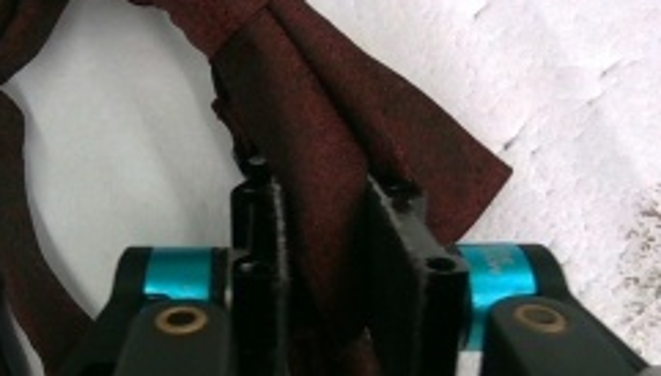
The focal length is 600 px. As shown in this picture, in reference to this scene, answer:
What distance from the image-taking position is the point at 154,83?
0.371 feet

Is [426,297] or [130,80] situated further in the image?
[130,80]

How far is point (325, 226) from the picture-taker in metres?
0.089

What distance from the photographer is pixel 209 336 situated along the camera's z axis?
2.43 inches

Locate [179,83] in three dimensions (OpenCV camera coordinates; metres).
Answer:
(-0.029, -0.020, 0.114)

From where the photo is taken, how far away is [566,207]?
12.2cm

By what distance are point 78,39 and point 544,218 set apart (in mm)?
97

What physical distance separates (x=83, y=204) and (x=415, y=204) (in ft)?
0.202

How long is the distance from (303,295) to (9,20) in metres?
0.077

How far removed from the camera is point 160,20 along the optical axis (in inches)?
4.54

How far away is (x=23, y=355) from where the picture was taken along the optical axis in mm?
90

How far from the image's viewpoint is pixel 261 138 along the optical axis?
9.4 cm

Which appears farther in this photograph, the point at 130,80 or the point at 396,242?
the point at 130,80

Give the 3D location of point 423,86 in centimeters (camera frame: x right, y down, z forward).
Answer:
(1.8, -2.0, 12.1)

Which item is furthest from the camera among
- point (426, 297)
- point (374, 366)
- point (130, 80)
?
point (130, 80)

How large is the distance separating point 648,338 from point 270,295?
84 mm

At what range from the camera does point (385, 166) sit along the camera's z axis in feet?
0.303

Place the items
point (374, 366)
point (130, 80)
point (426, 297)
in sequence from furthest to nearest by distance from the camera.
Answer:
1. point (130, 80)
2. point (374, 366)
3. point (426, 297)

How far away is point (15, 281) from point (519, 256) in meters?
0.075

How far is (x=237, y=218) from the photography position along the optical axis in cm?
8.5

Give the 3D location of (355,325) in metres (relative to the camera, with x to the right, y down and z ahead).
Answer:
(0.003, 0.021, 0.090)

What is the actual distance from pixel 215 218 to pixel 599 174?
0.076 meters
